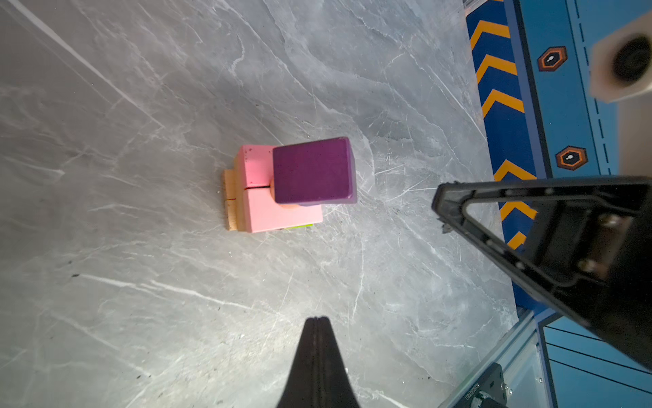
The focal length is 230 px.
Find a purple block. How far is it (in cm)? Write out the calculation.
Pixel: (313, 166)
Edges: (273, 173), (354, 169)
Size in the image = √((354 − 273)² + (173 − 169)²) = 81 px
True size ≈ 4.3 cm
Distance = focal length × true size ÷ size in the image = 230 × 4.3 ÷ 81 = 12.2 cm
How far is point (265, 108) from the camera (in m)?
0.240
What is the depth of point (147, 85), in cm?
18.7
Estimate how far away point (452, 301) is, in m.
0.380
